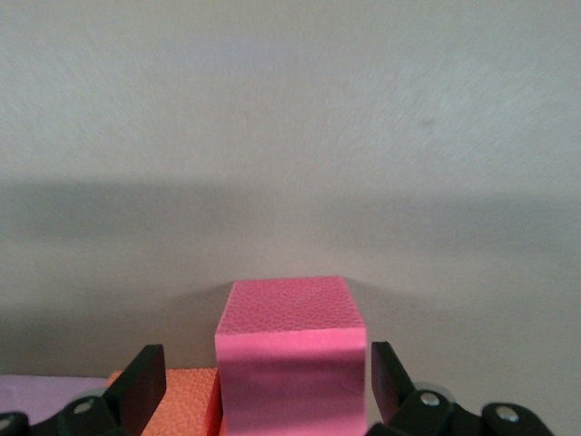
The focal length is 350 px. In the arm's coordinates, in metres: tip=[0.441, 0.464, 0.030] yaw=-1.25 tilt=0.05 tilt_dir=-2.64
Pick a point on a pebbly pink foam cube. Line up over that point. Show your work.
Pebbly pink foam cube: pixel (291, 341)
Where the gripper would land: (269, 347)
Error right in the image ≈ 0.010 m
Error up in the image ≈ 0.019 m
Image right, in the arm's axes = (cos(yaw), sin(yaw)) = (cos(-1.25), sin(-1.25)) = (0.315, -0.949)
Image up, in the arm's axes = (-sin(yaw), cos(yaw)) = (0.949, 0.315)
Move = error right · image right + error up · image up = 0.010 · (0.315, -0.949) + 0.019 · (0.949, 0.315) = (0.021, -0.004) m
Goal = tip + move = (0.441, 0.464) + (0.021, -0.004) = (0.462, 0.460) m
Length of the move = √(0.021² + (-0.004)²) = 0.021 m
Lined up to begin with (within 0.02 m)? 0.021 ≥ 0.02, so no
